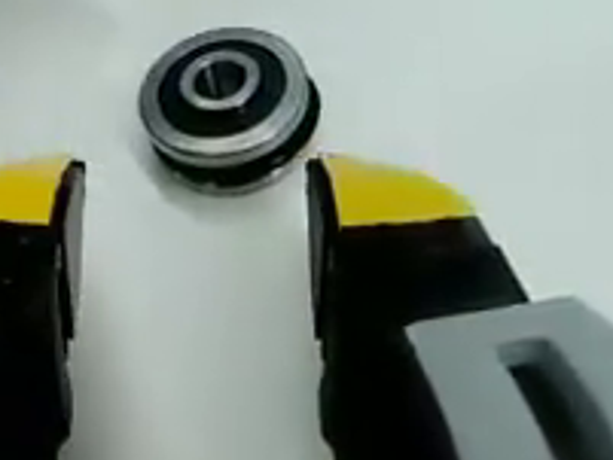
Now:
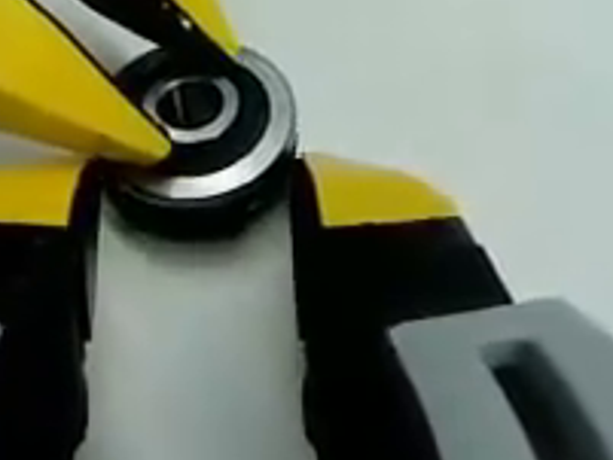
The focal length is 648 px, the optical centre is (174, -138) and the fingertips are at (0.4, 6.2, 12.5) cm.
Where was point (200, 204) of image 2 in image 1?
[227, 161]
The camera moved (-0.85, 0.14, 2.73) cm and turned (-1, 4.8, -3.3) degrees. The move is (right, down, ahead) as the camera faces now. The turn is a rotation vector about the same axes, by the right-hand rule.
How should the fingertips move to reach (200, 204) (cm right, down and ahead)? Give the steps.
Same point in image 1: (227, 161)
Lens distortion: too large to triangulate
Depth ≈ 10.7 cm
Right of the camera ≈ 0.5 cm
Down from the camera ≈ 6.3 cm
Offset = (right, down, depth) - fingertips = (0.5, 6.3, 10.7) - (0.4, 6.2, 12.5) = (0.1, 0.1, -1.8) cm
Between the fingers? yes
